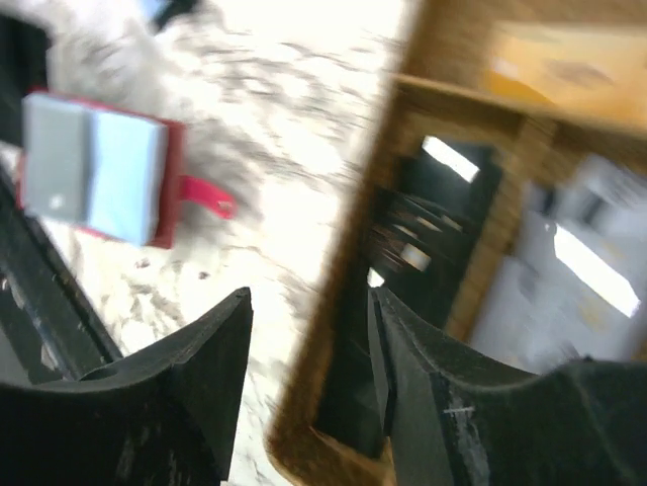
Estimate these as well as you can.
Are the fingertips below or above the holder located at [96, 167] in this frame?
In the frame, the fingertips are below the holder located at [96, 167].
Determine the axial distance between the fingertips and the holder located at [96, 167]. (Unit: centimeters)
About 16.3 centimeters, forward only.
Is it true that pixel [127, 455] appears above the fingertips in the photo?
No.
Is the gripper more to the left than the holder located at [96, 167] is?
no
